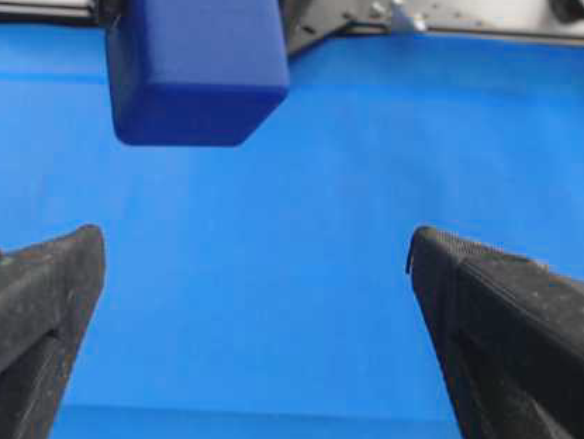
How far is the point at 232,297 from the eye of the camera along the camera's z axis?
0.500 meters

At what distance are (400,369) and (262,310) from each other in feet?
0.266

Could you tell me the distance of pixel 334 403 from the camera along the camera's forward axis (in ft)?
1.511

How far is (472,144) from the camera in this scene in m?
0.614

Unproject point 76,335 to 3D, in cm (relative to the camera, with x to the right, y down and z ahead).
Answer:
(-3.7, 2.0, 15.1)

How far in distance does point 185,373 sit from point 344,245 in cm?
13.1

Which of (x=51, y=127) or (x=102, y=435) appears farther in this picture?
(x=51, y=127)

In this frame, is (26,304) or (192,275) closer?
(26,304)

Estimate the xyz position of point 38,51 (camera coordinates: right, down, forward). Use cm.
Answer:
(-18.1, -12.0, 63.1)

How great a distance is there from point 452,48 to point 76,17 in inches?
10.81

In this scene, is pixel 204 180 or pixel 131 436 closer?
pixel 131 436

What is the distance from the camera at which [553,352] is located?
0.101m

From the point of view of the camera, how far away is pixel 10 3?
0.651 metres

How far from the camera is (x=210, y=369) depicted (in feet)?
1.528

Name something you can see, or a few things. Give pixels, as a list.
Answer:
- blue block [196, 54]

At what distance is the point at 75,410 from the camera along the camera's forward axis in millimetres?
440

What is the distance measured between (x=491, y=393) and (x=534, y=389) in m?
0.029

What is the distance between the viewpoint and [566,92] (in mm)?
666
